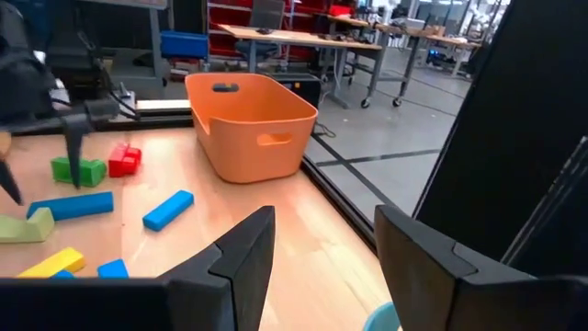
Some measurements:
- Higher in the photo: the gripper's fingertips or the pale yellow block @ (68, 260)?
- The gripper's fingertips
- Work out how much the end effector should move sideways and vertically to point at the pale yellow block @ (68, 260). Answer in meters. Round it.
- Left 0.25 metres; down 0.15 metres
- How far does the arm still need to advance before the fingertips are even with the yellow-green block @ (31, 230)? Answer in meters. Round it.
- 0.19 metres
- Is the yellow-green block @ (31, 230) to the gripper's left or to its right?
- Left
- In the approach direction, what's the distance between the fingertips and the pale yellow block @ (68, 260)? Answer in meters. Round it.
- 0.16 metres
